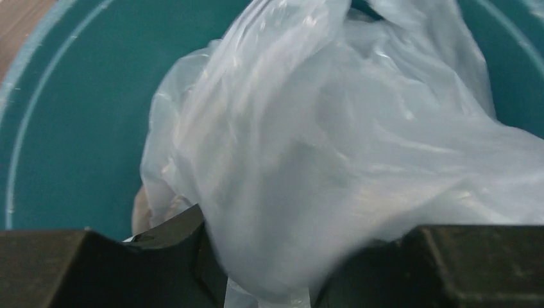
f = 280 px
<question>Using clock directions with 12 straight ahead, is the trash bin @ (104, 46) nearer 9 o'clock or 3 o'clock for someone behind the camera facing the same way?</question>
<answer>9 o'clock</answer>
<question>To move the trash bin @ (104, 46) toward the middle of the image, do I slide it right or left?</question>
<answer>right</answer>
